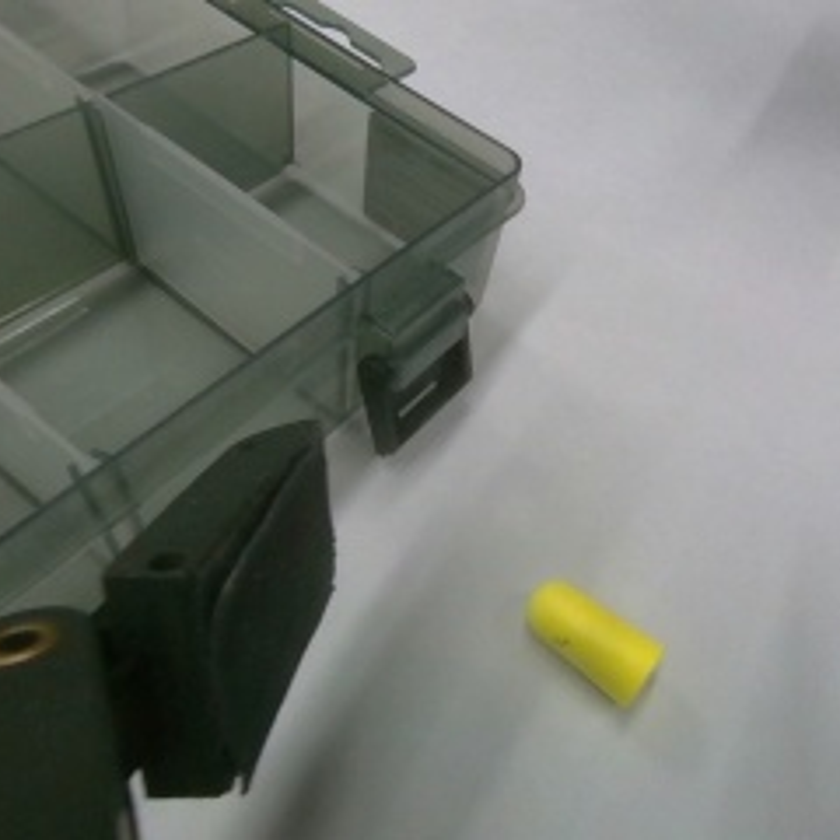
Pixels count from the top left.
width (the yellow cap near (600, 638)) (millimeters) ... 12
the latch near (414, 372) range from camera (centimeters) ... 13.8
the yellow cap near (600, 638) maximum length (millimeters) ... 24
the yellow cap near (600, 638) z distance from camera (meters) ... 0.130
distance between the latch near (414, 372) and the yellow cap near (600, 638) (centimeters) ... 5.7
